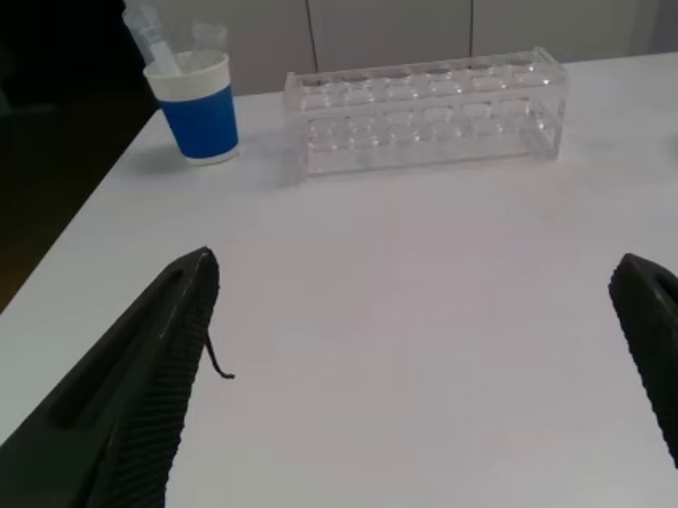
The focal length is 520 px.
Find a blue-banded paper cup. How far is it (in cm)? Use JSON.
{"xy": [194, 93], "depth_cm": 46.3}
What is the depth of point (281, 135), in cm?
55.5
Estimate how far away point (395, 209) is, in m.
0.423
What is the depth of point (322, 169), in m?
0.480
